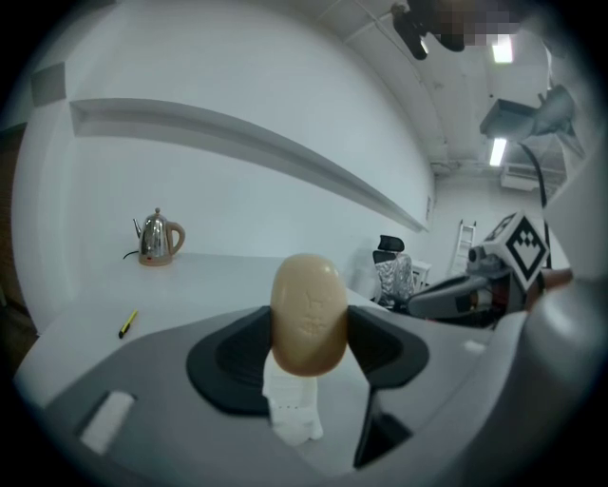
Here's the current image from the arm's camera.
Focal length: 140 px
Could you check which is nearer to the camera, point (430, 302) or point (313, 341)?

In the depth comparison of point (430, 302) and point (313, 341), the closer one is point (313, 341).

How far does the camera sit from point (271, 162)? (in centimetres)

Judging by eye, point (271, 162) is 82.2cm from the camera.

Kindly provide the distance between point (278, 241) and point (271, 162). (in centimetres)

Straight-line distance, point (278, 241) to point (271, 162): 51.8cm.

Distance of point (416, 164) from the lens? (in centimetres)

Judging by eye, point (416, 164) is 194.3cm from the camera.

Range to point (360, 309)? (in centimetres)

Point (360, 309) is at a depth of 8.2cm.

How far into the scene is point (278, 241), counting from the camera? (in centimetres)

Along the camera's viewing axis, point (278, 241) is 96.6cm out.

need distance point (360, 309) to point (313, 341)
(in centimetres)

Point (360, 309) and point (313, 341) sit about 3.6cm from each other.

